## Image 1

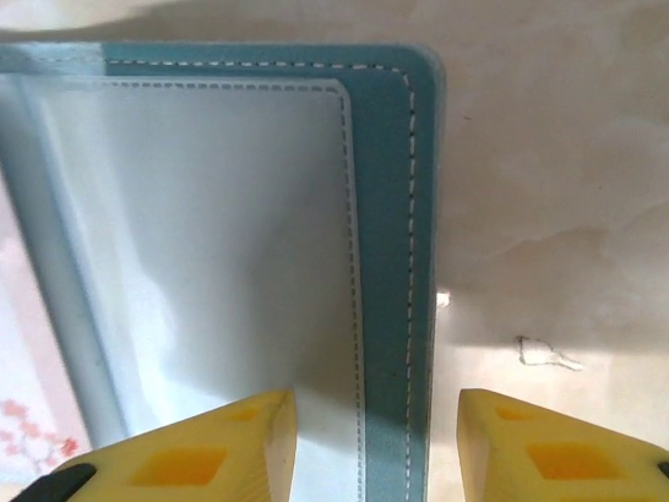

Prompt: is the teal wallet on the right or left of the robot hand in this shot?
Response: left

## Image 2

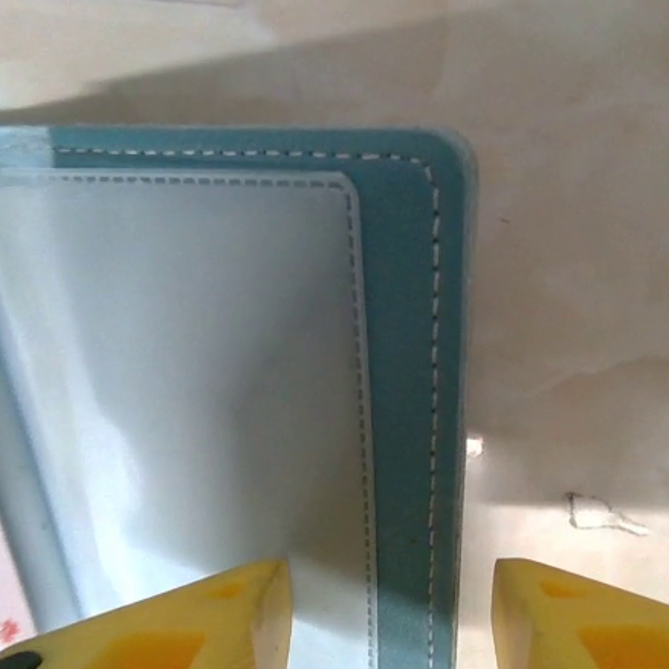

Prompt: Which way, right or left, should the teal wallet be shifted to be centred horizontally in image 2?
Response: right

